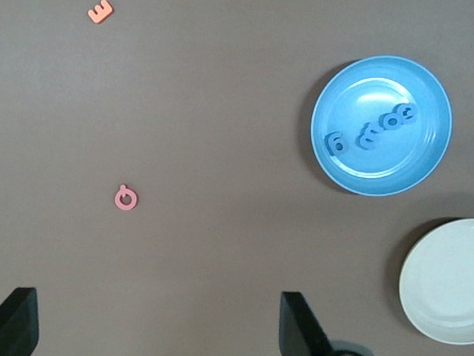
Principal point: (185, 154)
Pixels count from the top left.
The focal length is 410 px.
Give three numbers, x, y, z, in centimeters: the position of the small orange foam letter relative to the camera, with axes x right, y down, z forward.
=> (-11.7, -20.3, 58.4)
